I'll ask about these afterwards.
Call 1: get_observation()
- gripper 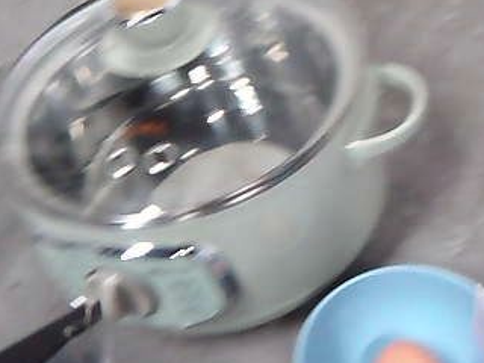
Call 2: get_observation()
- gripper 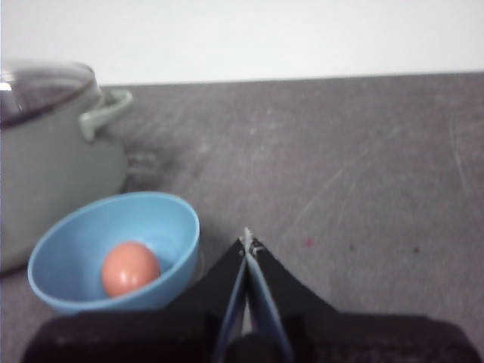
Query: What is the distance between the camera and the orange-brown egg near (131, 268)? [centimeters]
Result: 25.4
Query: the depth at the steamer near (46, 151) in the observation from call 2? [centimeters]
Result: 27.5
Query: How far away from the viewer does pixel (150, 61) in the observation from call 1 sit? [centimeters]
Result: 39.3
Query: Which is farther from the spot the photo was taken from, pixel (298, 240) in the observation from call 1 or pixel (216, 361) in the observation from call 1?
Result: pixel (216, 361) in the observation from call 1
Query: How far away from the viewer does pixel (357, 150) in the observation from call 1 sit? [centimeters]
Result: 37.6
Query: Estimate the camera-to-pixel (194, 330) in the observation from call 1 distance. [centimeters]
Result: 41.4
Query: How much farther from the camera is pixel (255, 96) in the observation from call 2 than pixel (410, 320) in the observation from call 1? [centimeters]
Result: 26.1
